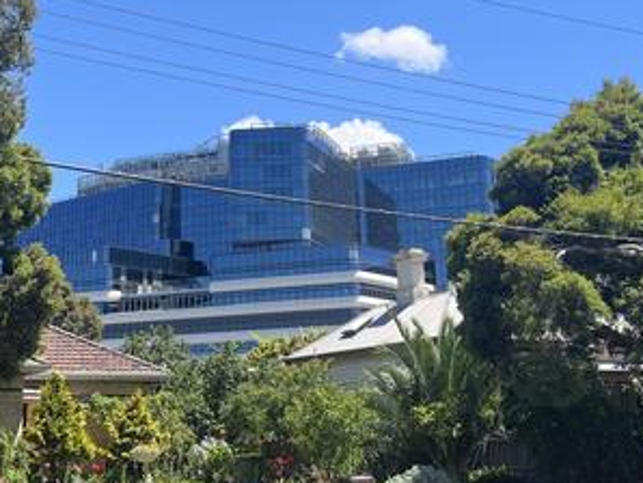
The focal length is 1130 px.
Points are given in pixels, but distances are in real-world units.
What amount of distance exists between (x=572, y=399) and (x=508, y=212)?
5.00m

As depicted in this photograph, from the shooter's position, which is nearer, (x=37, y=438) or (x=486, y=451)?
(x=37, y=438)

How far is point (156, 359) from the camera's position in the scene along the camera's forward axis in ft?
188

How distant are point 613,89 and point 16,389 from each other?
16047 millimetres

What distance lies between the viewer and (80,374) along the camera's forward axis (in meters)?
26.9

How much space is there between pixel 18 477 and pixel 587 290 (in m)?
10.4

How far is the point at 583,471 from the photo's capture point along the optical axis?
25.0 metres

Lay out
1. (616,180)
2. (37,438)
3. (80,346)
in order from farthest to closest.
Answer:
(80,346), (616,180), (37,438)

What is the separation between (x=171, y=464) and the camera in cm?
2438

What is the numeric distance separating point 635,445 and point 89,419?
38.1ft

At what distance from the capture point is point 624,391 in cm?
2525

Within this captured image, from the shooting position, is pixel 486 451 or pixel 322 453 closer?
pixel 322 453

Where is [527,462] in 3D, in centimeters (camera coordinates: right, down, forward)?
(483, 517, 2788)

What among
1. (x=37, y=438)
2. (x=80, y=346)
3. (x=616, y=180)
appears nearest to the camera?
(x=37, y=438)

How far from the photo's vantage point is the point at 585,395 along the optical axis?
2328 cm

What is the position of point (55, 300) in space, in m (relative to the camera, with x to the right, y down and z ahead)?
(-3.97, 0.89, 16.80)

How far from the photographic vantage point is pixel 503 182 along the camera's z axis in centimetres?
2582

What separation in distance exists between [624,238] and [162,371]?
39.9 feet

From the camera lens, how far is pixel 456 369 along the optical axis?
24893mm

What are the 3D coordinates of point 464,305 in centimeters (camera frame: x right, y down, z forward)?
(278, 122, 2266)

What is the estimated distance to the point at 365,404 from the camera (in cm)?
2306

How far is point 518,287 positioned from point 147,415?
7.84 m
